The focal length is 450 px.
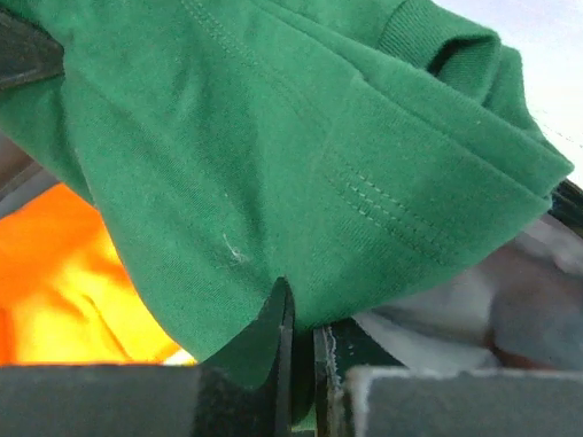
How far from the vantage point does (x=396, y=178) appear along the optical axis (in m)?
0.104

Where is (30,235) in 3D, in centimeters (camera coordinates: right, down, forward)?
(-20.4, 1.4, 35.6)

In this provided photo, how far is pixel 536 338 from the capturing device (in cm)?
21.6

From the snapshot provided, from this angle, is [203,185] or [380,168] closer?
[380,168]

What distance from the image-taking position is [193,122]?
0.165m

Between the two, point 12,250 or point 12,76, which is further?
point 12,250

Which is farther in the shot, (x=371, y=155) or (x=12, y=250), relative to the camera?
(x=12, y=250)

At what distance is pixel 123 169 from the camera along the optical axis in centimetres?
17.8

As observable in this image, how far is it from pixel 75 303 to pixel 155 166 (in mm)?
194

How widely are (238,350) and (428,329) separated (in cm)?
20.6

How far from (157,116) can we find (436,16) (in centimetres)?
10.3

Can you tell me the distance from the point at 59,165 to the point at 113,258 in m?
0.126

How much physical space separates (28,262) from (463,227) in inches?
13.61

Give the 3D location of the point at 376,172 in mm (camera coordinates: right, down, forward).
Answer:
(20, -11, 106)

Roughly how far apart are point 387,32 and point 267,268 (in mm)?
79

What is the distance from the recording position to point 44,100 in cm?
20.5

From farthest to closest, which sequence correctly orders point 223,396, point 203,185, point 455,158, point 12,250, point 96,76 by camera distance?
point 12,250
point 96,76
point 203,185
point 455,158
point 223,396

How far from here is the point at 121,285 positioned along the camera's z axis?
1.000ft

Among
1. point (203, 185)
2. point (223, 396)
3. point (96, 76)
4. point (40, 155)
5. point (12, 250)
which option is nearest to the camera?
point (223, 396)

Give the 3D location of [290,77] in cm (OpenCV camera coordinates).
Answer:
(0.0, -4.4, 14.1)

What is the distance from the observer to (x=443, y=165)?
3.89 inches

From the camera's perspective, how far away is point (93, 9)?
0.183 metres

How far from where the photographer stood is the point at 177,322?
164 mm
